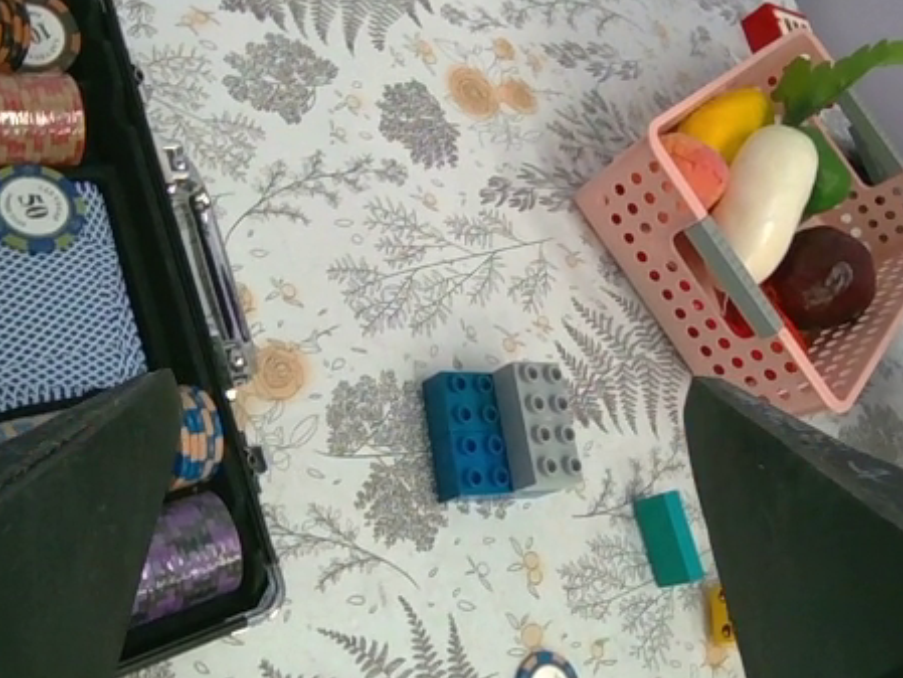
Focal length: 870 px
from the fingertips, is the black case near [177, 278] under 18 inches away
Return a boolean.
Answer:
true
